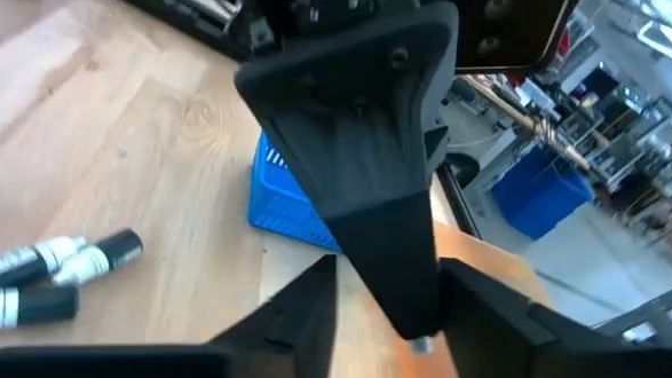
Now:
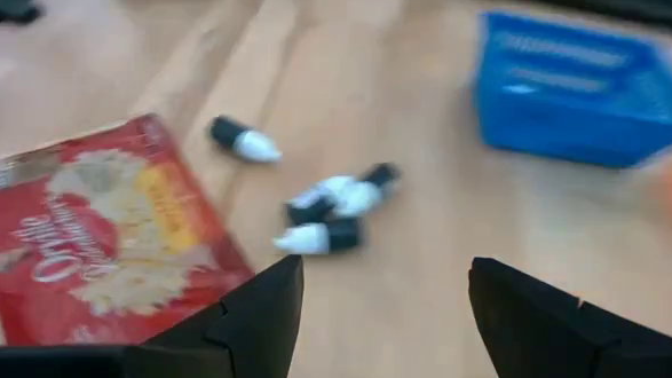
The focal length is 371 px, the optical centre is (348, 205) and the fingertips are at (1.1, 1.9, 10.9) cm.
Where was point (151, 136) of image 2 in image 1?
out of view
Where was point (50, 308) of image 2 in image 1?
out of view
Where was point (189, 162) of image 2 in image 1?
out of view
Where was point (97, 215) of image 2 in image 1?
out of view
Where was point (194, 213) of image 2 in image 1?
out of view
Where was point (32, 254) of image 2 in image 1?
out of view
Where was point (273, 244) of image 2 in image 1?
out of view
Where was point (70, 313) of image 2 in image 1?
out of view
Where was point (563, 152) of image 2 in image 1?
[303, 237]
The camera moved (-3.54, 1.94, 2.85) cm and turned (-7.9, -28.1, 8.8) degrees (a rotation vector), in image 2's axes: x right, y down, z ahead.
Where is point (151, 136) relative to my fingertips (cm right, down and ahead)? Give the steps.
In image 1: out of view, so can't triangulate
Depth by eye ≈ 23.1 cm
Right of the camera = (x - centre x) · depth / focal length = (151 - 348) · 23.1 / 371 = -12.3 cm
Down from the camera = (y - centre y) · depth / focal length = (136 - 205) · 23.1 / 371 = -4.3 cm
From the fingertips = (right, down, depth) - fingertips = (-12.3, -4.3, 23.1) - (1.1, 1.9, 10.9) = (-13.4, -6.2, 12.2) cm
Is that point where the fingertips would close? no
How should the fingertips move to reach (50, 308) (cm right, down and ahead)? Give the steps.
In image 1: out of view, so can't triangulate
Depth by eye ≈ 15.7 cm
Right of the camera ≈ -12.8 cm
Down from the camera ≈ 4.4 cm
From the fingertips = (right, down, depth) - fingertips = (-12.8, 4.4, 15.7) - (1.1, 1.9, 10.9) = (-13.9, 2.5, 4.8) cm
Is that point where the fingertips would close? no
